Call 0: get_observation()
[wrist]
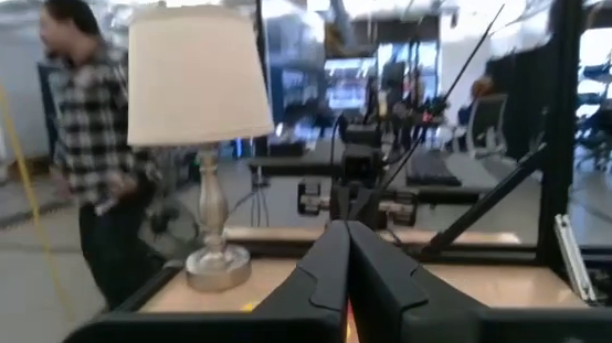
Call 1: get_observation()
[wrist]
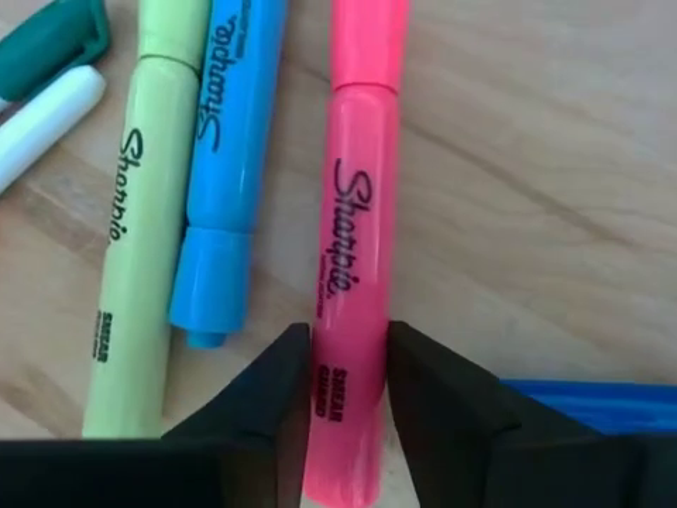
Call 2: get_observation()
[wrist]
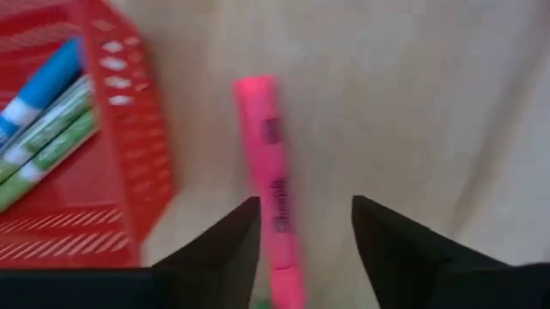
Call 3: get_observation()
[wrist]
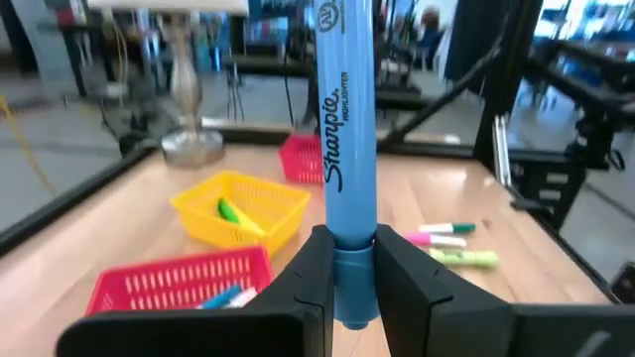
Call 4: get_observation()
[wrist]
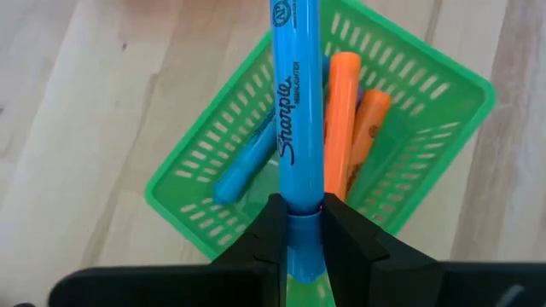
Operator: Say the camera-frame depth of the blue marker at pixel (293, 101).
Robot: Approx. 9 cm.
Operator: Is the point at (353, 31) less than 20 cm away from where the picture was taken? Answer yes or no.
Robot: Yes.
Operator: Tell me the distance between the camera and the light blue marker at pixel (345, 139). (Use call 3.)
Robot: Approx. 9 cm.
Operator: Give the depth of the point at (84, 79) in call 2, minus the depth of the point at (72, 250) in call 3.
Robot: -27 cm.
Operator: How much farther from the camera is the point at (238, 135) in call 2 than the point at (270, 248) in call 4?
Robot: 8 cm.
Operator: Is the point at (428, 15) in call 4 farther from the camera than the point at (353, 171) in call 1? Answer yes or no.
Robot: Yes.
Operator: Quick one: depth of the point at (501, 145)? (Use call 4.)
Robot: Approx. 19 cm.
